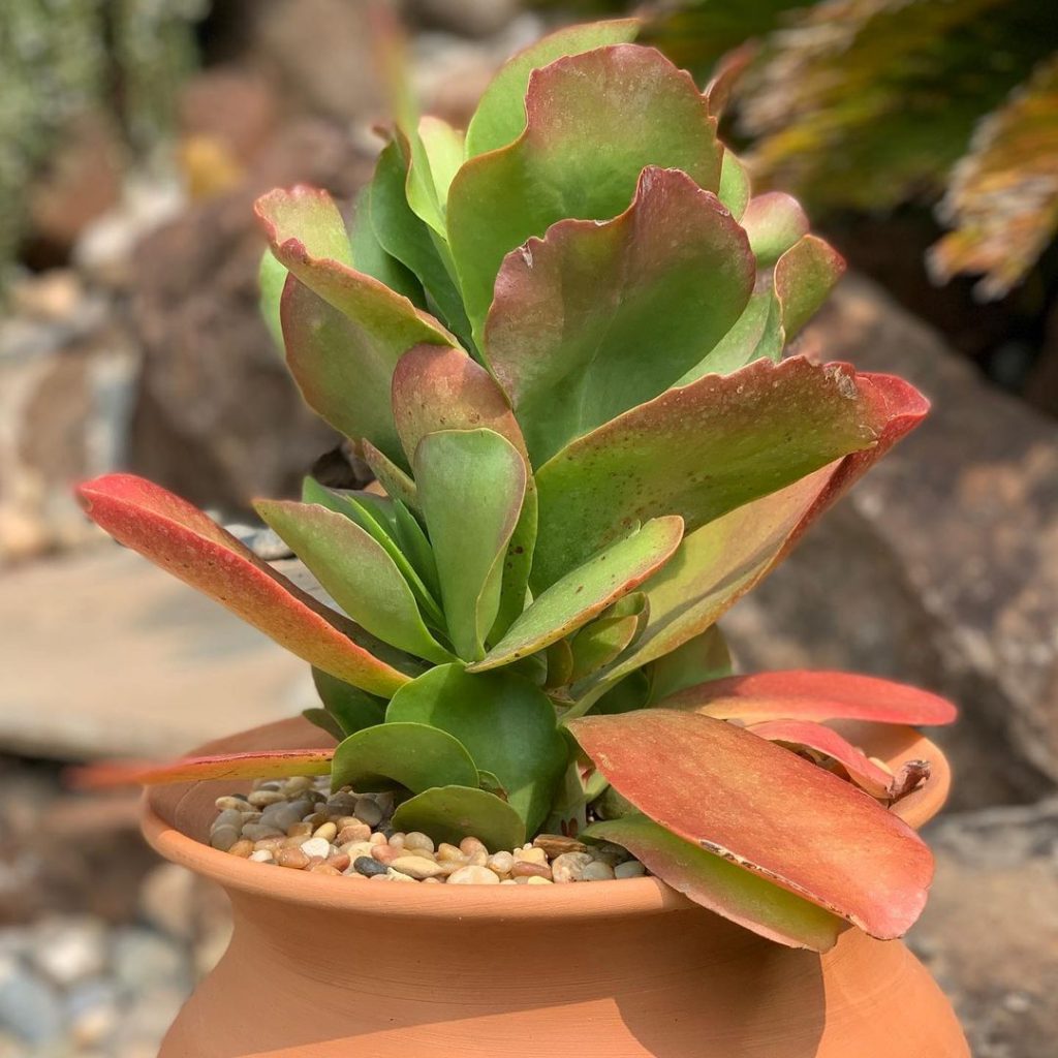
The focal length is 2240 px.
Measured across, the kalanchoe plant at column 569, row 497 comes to 280 mm.
